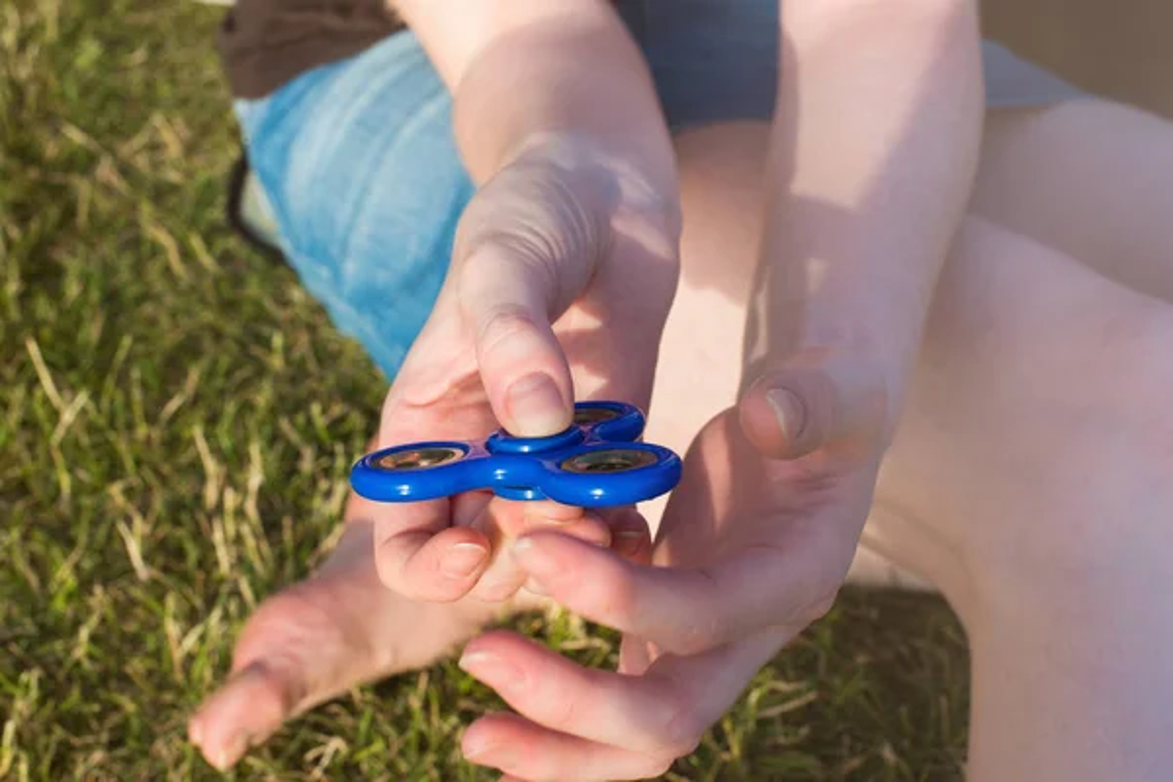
Judging from the image, the fidget spinner center cap at (534, 442) is about 2.2 centimetres long.
Relative to the camera, the fidget spinner center cap at (534, 442) sits at a depth of 46.5 centimetres.
In real life, the blue fidget spinner at (530, 466) is about 7.3 centimetres long.
